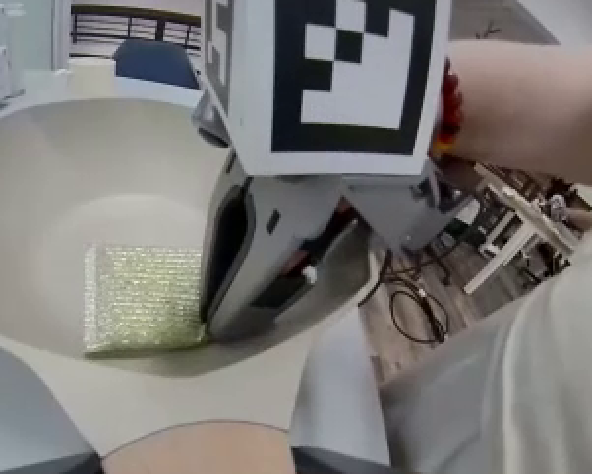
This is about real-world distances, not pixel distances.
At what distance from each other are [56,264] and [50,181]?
0.287 feet

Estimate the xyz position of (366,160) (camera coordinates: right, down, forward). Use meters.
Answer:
(0.021, -0.023, 0.095)

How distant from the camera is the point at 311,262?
144 mm

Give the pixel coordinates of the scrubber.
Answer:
[140,301]

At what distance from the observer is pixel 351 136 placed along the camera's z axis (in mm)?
89

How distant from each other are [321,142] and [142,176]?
0.853 ft

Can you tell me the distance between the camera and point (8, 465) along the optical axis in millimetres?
75

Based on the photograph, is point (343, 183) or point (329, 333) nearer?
point (343, 183)

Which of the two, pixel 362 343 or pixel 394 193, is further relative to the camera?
pixel 362 343

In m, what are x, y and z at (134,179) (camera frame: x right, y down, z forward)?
(-0.162, -0.067, 0.281)

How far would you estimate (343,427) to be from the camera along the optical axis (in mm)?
179

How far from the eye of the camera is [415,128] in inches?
3.80

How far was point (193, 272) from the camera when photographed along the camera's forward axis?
7.70 inches

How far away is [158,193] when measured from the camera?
0.29 meters

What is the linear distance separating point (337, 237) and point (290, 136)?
67 millimetres

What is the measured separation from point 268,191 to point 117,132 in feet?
0.76

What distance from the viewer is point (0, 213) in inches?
6.51
